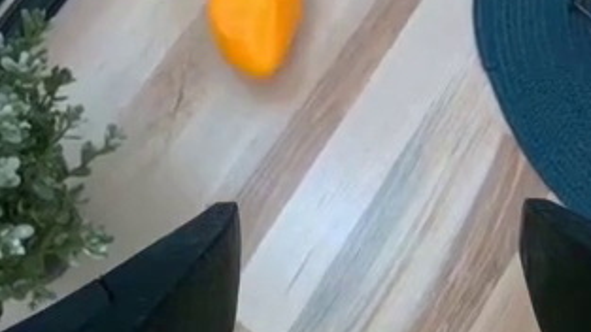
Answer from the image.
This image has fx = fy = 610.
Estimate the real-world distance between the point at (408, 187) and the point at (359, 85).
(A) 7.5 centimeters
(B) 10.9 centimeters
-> (A) 7.5 centimeters
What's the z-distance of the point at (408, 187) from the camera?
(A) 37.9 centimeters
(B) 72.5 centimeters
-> (A) 37.9 centimeters
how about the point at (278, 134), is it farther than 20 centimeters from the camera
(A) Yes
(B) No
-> (A) Yes
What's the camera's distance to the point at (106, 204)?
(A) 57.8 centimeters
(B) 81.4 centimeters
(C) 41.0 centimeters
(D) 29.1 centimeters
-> (C) 41.0 centimeters
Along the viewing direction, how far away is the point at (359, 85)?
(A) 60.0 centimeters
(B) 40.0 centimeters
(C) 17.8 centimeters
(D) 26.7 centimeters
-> (B) 40.0 centimeters
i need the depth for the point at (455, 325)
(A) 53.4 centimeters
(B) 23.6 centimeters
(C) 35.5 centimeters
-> (C) 35.5 centimeters
